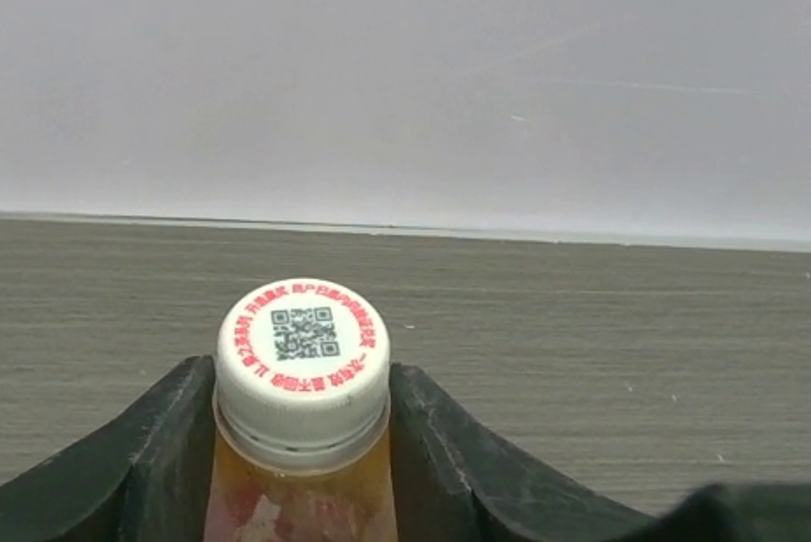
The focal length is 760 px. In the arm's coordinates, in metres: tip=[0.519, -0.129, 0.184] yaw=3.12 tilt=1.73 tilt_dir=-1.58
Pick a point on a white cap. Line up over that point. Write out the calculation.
White cap: at (305, 341)
Going straight down, the gripper lands at: (297, 384)
Offset right in the picture: about 0.000 m
Offset up in the picture: about -0.007 m, ignoring height (the point only appears above the landing spot because of the viewpoint)
Picture right, in the arm's axes = (cos(yaw), sin(yaw)) = (cos(3.12), sin(3.12)) = (-1.000, 0.022)
Picture up, in the arm's axes = (-sin(yaw), cos(yaw)) = (-0.022, -1.000)
Move = offset right * picture right + offset up * picture up = 0.000 * (-1.000, 0.022) + (-0.007) * (-0.022, -1.000) = (0.000, 0.007) m
Target = tip + move = (0.519, -0.129) + (0.000, 0.007) = (0.519, -0.122) m
Length of the move = sqrt(0.000^2 + 0.007^2) = 0.007 m
Lined up before moving (within 0.02 m)? 0.007 < 0.02, so yes
